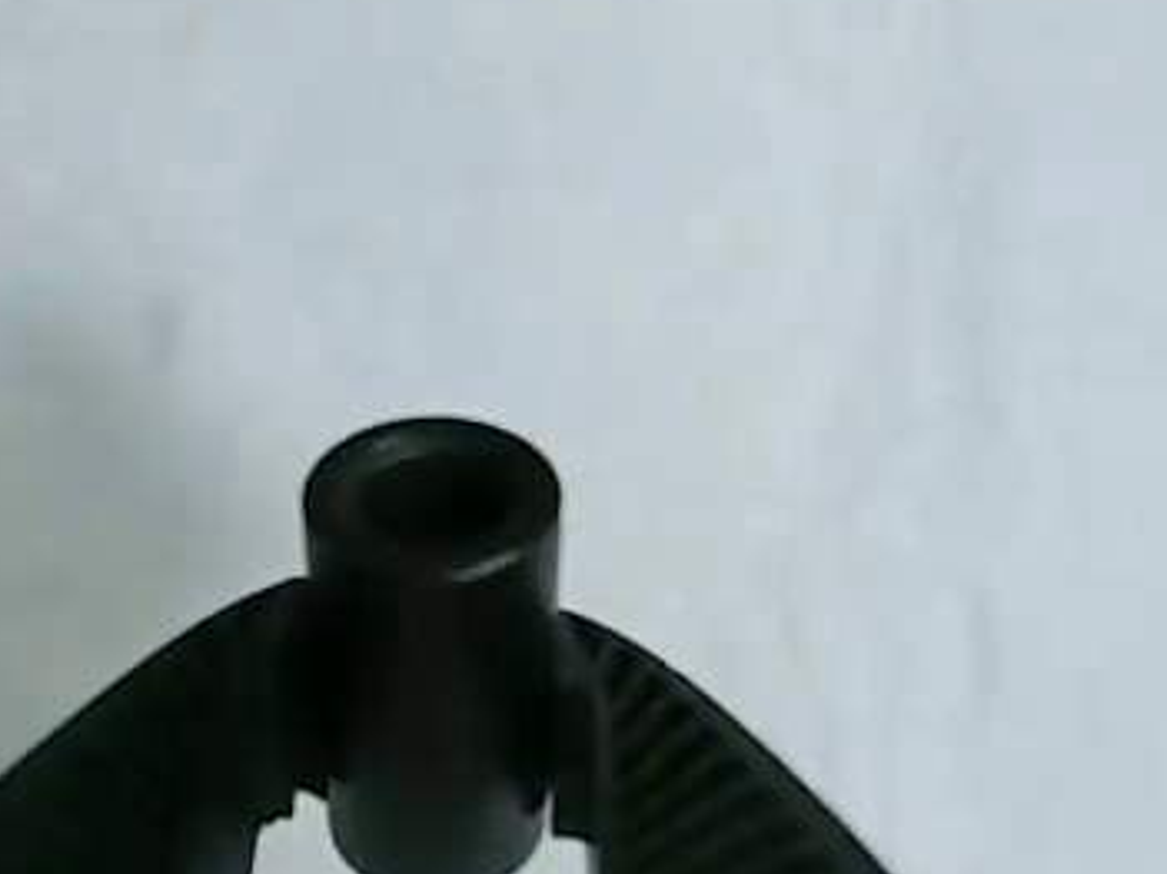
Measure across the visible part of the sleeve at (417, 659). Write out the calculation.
True size ≈ 2.3 cm
Edge pixels: (296, 666), (575, 651)
Size in pixels = √((575 − 296)² + (666 − 651)²) = 279 px
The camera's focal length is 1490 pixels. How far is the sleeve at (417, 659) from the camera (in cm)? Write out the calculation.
Distance from the camera = focal length × true size ÷ size in pixels = 1490 × 2.3 ÷ 279 = 12.3 cm
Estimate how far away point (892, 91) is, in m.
0.20
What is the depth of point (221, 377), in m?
0.18
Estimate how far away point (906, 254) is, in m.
0.19
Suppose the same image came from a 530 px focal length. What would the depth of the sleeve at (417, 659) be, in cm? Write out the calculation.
Distance from the camera = focal length × true size ÷ size in pixels = 530 × 2.3 ÷ 279 = 4.4 cm
